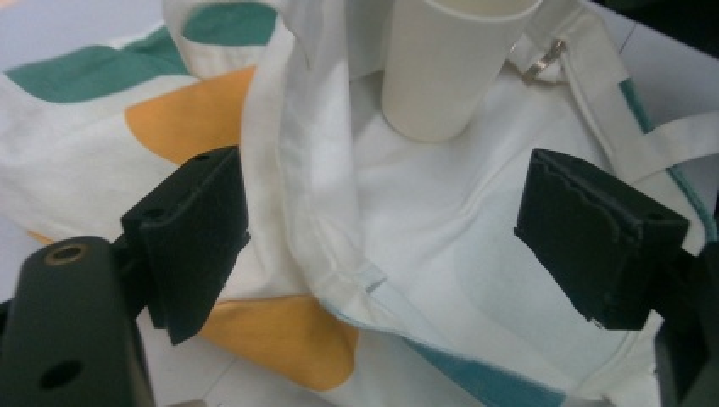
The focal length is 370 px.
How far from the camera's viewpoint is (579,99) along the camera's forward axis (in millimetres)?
282

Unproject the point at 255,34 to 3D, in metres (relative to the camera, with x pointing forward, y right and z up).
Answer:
(0.254, -0.072, 0.117)

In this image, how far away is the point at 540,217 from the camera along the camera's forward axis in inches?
3.66

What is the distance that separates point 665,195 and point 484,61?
15.9 centimetres

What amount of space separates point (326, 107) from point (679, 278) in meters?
0.158

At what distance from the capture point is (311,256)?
15.6 cm

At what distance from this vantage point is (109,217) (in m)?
0.168

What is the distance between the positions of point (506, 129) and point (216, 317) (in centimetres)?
22.1

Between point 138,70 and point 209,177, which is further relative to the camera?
point 138,70

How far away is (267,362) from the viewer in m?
0.162

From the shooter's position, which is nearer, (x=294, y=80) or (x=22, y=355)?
(x=22, y=355)

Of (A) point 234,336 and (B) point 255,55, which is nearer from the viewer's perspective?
(A) point 234,336

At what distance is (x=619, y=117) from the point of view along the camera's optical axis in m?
0.259

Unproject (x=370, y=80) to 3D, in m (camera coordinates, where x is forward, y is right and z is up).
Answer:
(0.258, 0.008, 0.086)

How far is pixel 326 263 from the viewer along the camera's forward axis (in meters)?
0.162

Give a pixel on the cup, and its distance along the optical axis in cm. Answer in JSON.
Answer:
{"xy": [441, 70], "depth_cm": 19.9}

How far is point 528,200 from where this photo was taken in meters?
0.097

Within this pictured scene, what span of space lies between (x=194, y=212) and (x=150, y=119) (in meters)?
0.133
